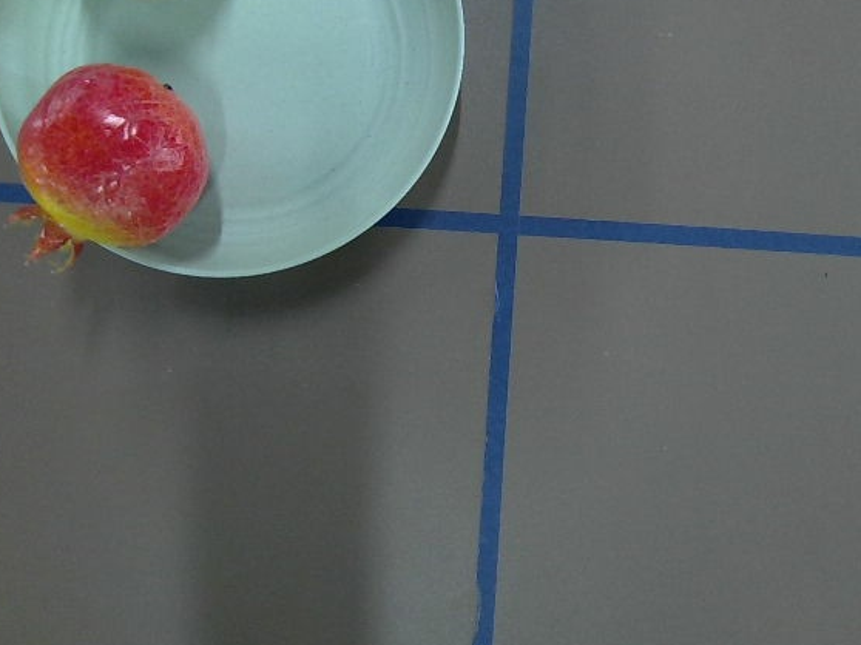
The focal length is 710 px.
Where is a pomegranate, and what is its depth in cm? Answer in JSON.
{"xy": [111, 145], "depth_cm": 29.3}
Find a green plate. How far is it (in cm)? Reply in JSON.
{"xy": [310, 47], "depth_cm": 36.9}
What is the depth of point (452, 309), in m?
0.371
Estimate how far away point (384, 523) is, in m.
0.366
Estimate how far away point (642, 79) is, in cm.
37.7
